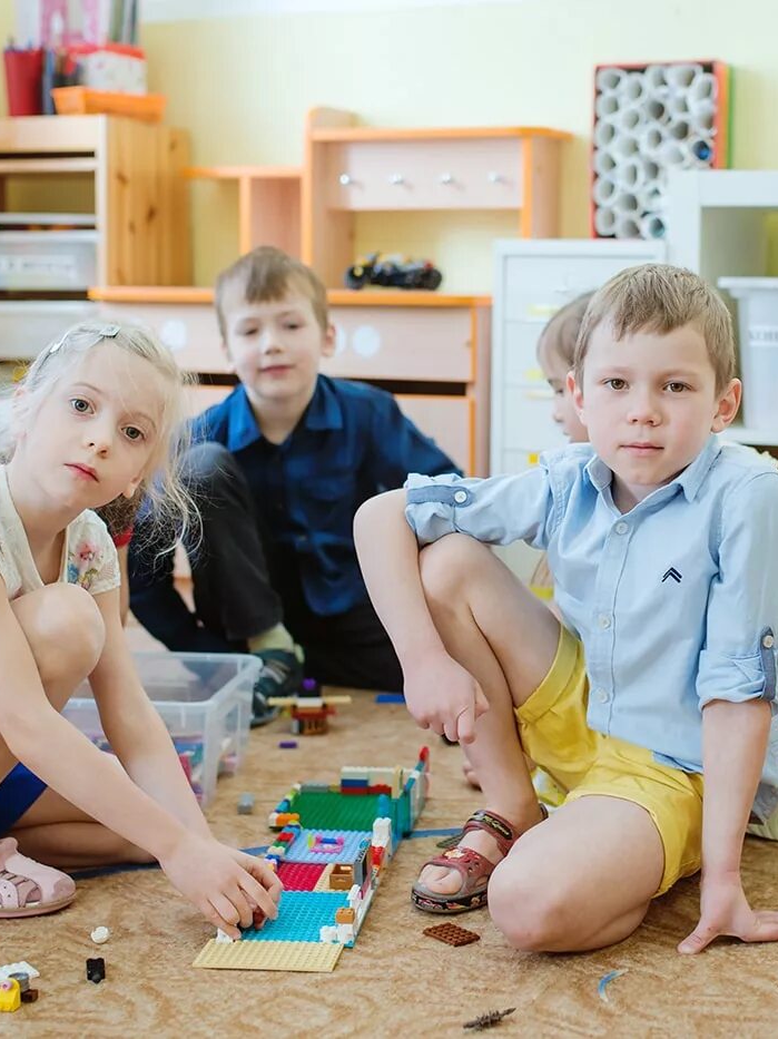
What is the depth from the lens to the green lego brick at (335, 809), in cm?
161.8
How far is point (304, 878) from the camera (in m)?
1.427
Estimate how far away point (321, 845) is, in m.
1.486
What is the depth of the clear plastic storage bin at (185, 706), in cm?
180.5
